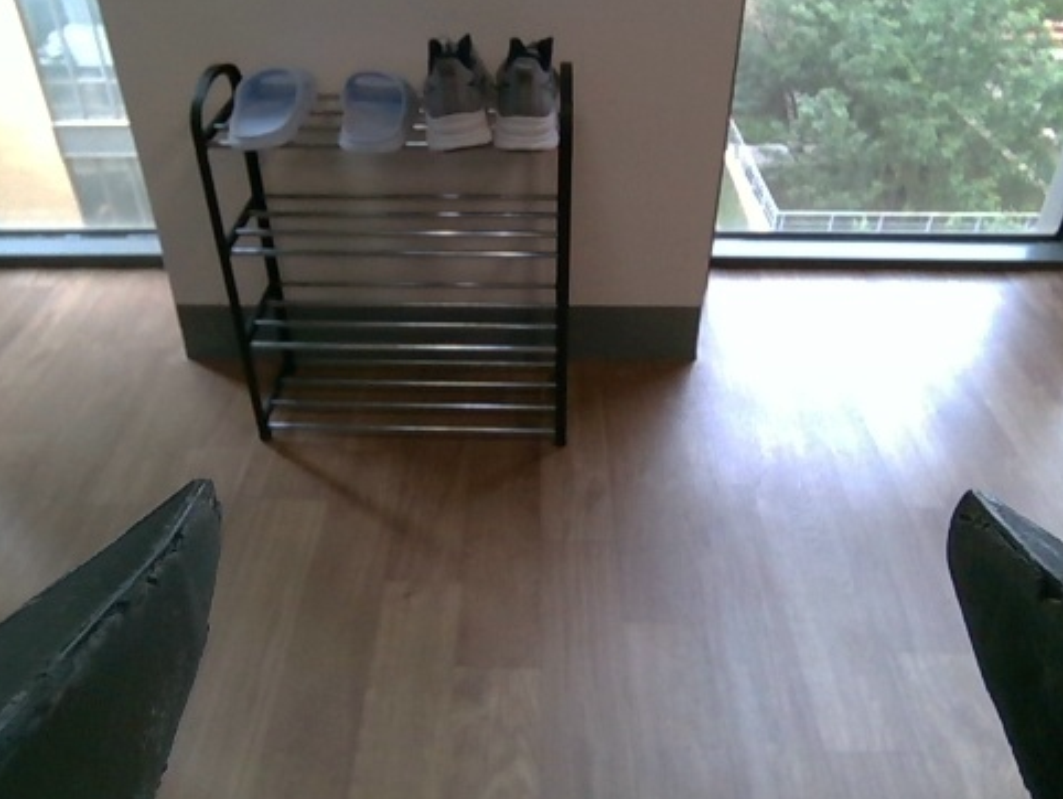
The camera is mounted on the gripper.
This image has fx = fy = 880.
### Estimate the grey knit sneaker seen at column 457, row 96's real width, not how big it looks in the image. Answer in cm. Reply in plain English.
8.9 cm, roughly.

### What is the longest measurement of the grey knit sneaker seen at column 457, row 96? Answer in cm. Reply in plain English.
Somewhere around 14.1 cm.

### camera to the grey knit sneaker seen at column 457, row 96 distance pls
Answer in cm. Reply in plain English.
It's about 117.2 cm away.

